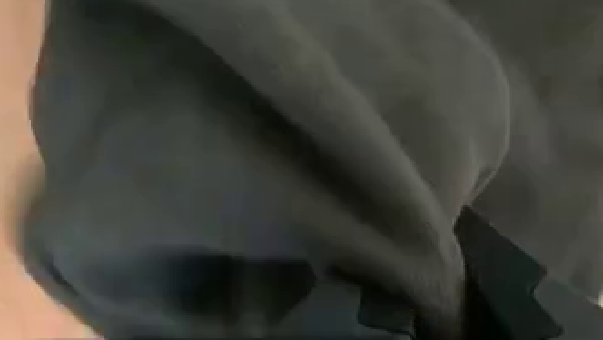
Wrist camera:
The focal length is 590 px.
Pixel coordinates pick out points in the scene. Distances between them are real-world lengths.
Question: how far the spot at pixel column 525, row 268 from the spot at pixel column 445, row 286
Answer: It comes to 1.1 cm.

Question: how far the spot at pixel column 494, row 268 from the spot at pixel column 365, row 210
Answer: It comes to 1.8 cm.

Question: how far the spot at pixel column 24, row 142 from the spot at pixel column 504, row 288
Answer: It comes to 28.4 cm.

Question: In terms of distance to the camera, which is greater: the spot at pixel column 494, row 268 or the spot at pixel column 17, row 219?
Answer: The spot at pixel column 17, row 219 is farther.

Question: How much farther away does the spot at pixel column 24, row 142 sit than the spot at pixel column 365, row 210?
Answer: Something like 22.7 cm.

